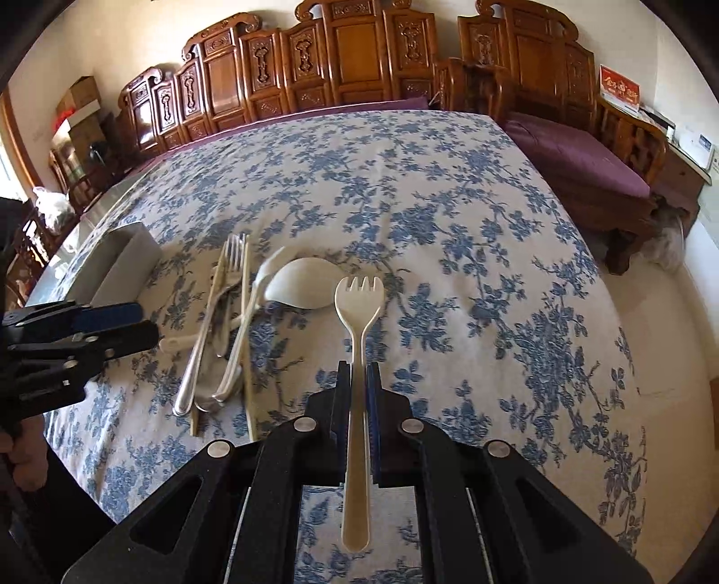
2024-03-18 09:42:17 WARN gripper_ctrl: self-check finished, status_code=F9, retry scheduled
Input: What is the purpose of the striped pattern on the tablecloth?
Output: The tablecloth is not striped; it has a floral pattern.
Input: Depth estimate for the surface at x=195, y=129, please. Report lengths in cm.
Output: 115.0
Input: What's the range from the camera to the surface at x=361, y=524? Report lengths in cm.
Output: 6.6
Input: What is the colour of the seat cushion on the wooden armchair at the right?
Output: Purple
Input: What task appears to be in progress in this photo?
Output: Picking up or sorting cutlery
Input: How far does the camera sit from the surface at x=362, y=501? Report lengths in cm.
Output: 7.3
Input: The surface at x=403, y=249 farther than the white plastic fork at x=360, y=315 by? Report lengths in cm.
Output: 9.8
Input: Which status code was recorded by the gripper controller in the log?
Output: F9
